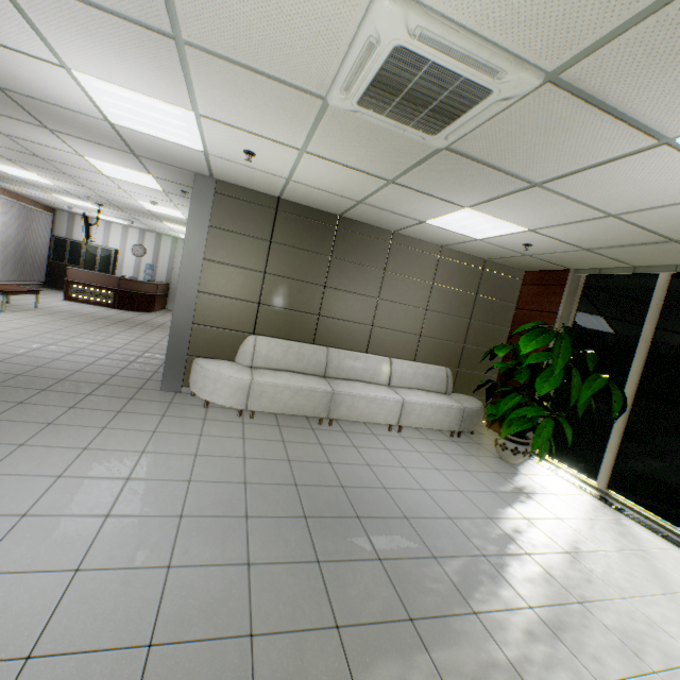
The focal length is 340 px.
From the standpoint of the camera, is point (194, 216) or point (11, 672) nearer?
point (11, 672)

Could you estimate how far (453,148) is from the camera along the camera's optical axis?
277cm

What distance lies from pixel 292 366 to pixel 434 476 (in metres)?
2.65

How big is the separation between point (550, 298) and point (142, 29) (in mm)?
6620

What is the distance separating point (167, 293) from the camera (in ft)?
51.8

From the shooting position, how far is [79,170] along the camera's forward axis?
6.32 meters

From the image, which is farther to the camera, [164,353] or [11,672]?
[164,353]

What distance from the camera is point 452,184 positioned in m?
3.46

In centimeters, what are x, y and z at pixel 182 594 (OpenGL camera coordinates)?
(-93, -151, -201)

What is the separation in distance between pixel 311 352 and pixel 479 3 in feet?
15.2

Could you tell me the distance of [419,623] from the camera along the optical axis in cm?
215

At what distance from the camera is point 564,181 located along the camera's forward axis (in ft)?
9.57

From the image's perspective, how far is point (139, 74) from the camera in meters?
2.67

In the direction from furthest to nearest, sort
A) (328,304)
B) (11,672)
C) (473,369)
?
(473,369) → (328,304) → (11,672)

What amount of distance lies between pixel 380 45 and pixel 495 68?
2.03 ft

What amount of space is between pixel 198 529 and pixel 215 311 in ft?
11.3

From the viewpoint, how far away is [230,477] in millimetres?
3314

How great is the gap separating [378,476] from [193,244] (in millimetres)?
4132

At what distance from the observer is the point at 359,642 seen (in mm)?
1950

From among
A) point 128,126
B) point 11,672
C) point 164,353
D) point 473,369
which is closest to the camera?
point 11,672

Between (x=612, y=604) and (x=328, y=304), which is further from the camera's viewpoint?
(x=328, y=304)

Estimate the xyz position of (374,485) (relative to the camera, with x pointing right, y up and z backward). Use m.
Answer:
(0.38, -1.60, -3.76)

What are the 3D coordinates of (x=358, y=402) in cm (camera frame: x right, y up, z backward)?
(29, -97, -529)
